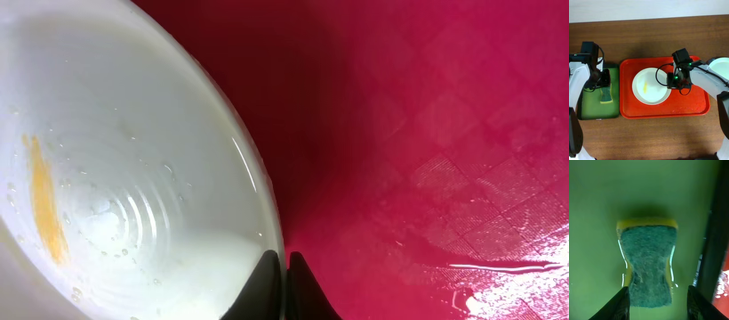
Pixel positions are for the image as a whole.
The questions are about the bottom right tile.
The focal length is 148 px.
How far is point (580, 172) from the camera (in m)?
0.129
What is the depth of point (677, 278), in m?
0.179
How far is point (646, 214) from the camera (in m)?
0.148
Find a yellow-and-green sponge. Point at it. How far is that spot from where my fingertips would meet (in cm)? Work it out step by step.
Where the fingertips would meet: pixel (658, 293), depth: about 9.5 cm
Yellow-and-green sponge: pixel (649, 264), depth: about 14.0 cm
Ahead = object depth - fingertip depth = 14.0 - 9.5 = 4.5 cm
Right of the fingertips: about -0.9 cm
Down from the fingertips: about -1.2 cm
Distance = sqrt(ahead^2 + right^2 + down^2) = sqrt(4.5^2 + (-0.9)^2 + (-1.2)^2) = 4.7 cm
